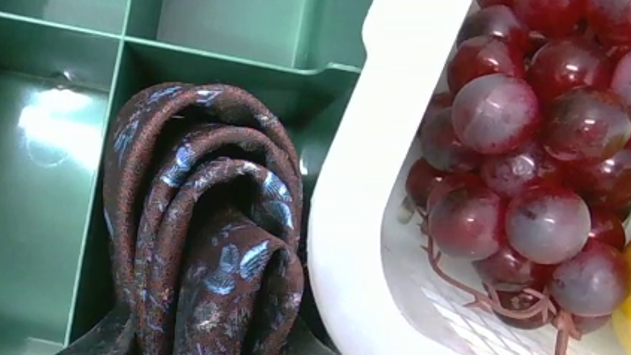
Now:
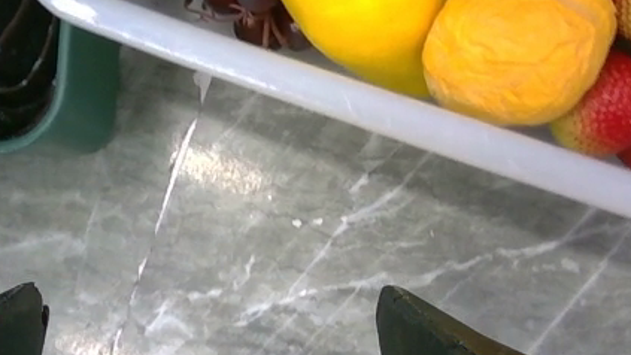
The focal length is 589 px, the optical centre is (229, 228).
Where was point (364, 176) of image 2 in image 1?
out of view
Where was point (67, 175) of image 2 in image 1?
out of view
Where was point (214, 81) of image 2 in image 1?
hidden
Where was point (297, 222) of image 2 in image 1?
out of view
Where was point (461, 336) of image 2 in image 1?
on the gripper
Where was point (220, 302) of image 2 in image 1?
out of view
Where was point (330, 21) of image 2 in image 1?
out of view
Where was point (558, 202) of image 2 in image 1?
out of view
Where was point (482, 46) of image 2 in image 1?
out of view
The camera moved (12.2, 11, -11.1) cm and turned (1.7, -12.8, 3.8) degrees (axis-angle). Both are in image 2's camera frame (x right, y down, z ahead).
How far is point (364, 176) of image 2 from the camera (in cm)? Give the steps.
Match in image 1: out of view, so can't triangulate
Estimated depth ≈ 29.6 cm
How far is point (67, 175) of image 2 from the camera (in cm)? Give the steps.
Match in image 1: out of view, so can't triangulate
Estimated depth ≈ 32.0 cm
